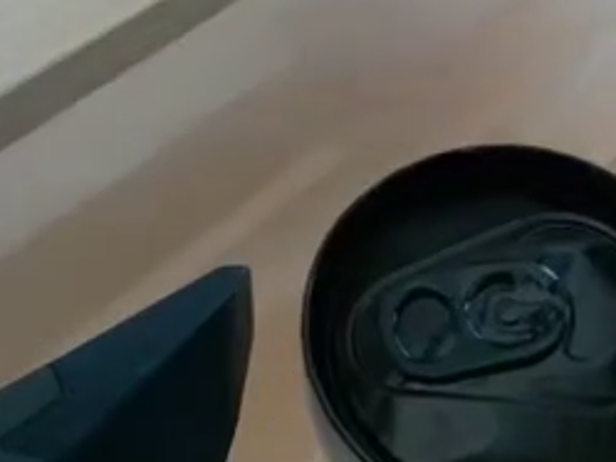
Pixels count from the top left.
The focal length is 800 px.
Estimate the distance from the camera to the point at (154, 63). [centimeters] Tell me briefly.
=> The scene depth at the point at (154, 63) is 36.9 cm.
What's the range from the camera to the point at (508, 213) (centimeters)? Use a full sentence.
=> In camera coordinates, the point at (508, 213) has a depth of 11.2 cm.
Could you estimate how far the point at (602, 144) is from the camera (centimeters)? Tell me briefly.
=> The depth of the point at (602, 144) is 30.8 cm.
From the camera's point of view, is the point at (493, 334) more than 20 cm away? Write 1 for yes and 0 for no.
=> 0
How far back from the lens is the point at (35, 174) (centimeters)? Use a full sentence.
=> The estimated depth of the point at (35, 174) from the camera is 33.9 cm.
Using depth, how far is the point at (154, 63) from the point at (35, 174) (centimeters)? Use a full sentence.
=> The distance separating the point at (154, 63) and the point at (35, 174) is roughly 7.3 cm.
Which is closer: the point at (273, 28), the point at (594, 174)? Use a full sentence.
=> Comparing how far the point at (273, 28) and the point at (594, 174) are from the camera, the nearer is the point at (594, 174).
